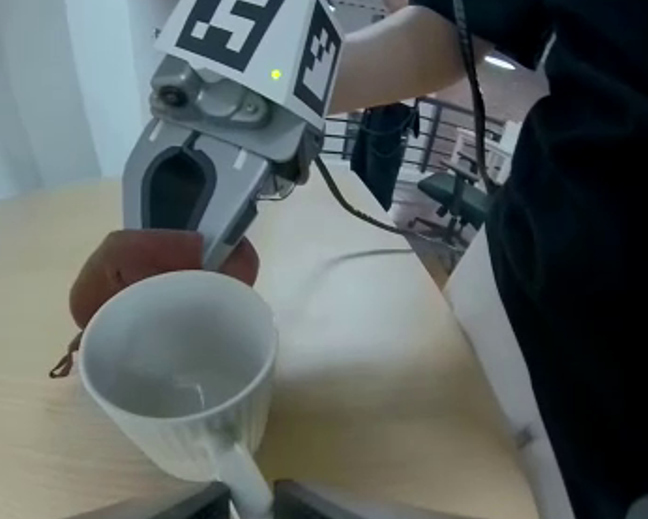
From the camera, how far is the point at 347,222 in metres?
0.476

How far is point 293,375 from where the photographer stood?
0.211 meters

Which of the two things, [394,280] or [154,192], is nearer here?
[154,192]

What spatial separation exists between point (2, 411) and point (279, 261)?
0.328 metres

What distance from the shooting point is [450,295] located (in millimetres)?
368

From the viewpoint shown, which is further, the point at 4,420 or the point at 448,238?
the point at 448,238

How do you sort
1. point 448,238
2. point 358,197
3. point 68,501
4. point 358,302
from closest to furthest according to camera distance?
point 68,501 → point 358,302 → point 358,197 → point 448,238

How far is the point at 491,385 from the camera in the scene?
247 millimetres

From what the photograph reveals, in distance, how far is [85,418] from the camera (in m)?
0.132

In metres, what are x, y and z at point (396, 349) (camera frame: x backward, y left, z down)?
(-0.260, -0.069, 0.080)

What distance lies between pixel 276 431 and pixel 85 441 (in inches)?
5.47

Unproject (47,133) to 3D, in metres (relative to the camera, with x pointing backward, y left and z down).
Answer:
(-0.661, 0.852, -0.495)

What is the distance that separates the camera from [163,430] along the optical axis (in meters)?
0.085

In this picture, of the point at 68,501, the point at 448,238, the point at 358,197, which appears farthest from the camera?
the point at 448,238

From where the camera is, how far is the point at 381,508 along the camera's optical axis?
6.3 centimetres

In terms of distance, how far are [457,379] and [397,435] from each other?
9.3cm

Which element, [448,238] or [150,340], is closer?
[150,340]

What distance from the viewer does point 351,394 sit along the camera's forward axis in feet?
0.678

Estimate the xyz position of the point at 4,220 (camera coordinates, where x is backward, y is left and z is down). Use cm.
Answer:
(-35.5, 61.5, -13.3)

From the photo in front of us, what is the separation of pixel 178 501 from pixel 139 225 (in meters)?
0.164

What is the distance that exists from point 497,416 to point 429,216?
287.1 centimetres

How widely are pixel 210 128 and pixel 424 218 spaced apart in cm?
285.4

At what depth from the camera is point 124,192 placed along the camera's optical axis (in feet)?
0.539
